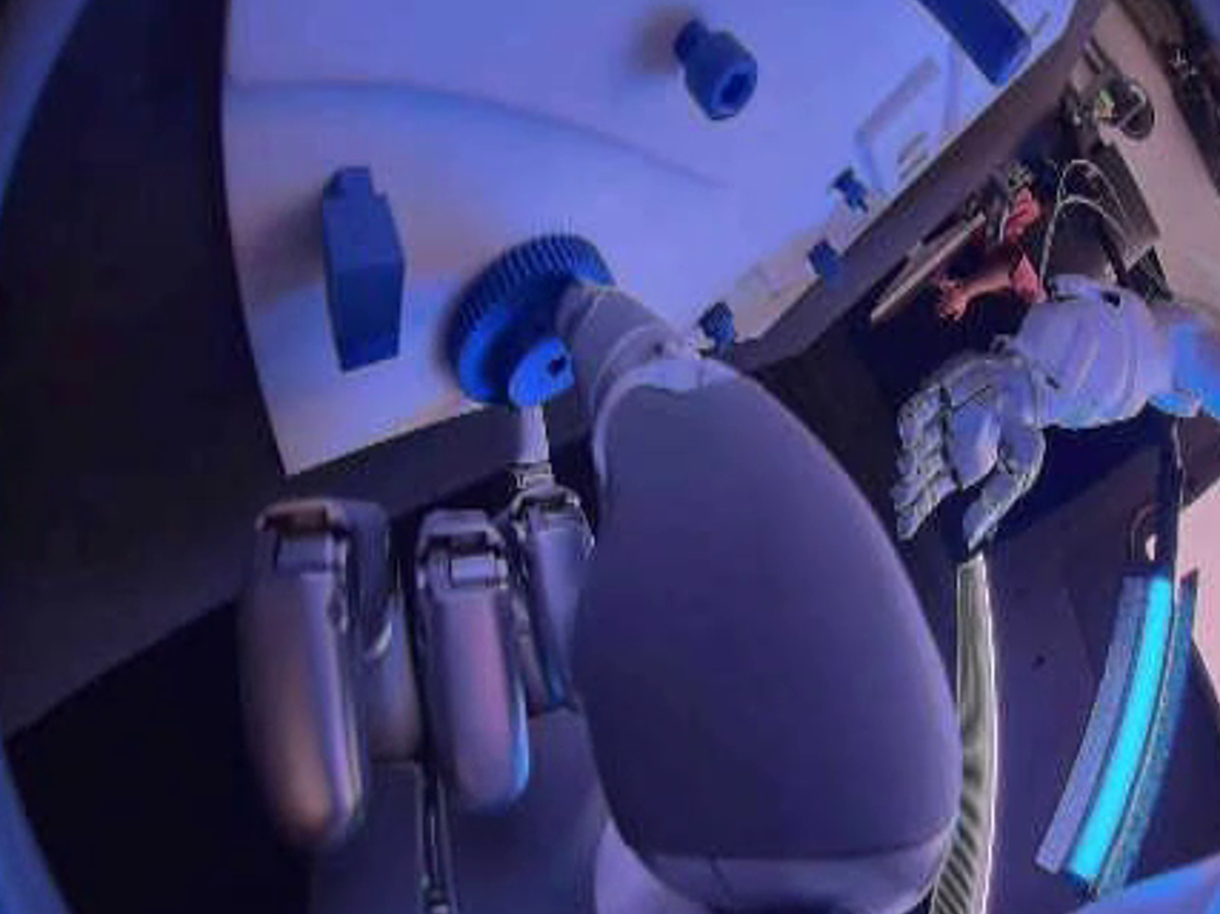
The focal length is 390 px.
the small blue block at (364, 261) major axis length = 0.031 m
